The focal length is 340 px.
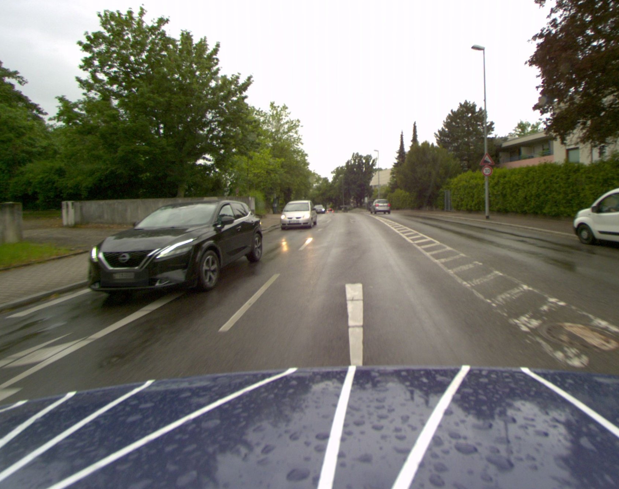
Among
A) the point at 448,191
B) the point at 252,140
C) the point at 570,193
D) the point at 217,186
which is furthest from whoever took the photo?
the point at 448,191

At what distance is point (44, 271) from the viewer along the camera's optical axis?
911 centimetres

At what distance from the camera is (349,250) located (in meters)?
10.2

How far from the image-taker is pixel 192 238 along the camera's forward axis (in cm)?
617

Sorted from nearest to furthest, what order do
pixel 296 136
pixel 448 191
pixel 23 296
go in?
1. pixel 23 296
2. pixel 448 191
3. pixel 296 136

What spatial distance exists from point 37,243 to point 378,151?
4818 cm

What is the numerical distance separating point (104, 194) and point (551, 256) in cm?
2837

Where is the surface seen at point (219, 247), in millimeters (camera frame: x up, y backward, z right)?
(-20, -6682, -1618)

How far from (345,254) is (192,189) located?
2018 cm

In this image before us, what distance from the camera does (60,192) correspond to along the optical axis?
81.6ft

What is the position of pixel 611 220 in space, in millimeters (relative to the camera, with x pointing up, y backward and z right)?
(581, -7872, 7961)

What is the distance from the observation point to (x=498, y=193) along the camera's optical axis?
20.1 meters

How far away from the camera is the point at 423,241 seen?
437 inches

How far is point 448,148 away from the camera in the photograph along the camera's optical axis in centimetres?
3840

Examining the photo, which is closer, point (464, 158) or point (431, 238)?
point (431, 238)

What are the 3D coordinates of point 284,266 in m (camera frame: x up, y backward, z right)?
(-0.50, -8.63, -0.55)

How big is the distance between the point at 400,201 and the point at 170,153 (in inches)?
1448

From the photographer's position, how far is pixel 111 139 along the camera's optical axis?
23.1 metres

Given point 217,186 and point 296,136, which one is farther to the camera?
point 296,136

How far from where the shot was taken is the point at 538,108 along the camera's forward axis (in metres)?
16.0

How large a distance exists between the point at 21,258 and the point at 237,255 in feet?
18.3

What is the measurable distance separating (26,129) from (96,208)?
47.6 ft

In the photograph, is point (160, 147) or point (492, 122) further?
point (492, 122)
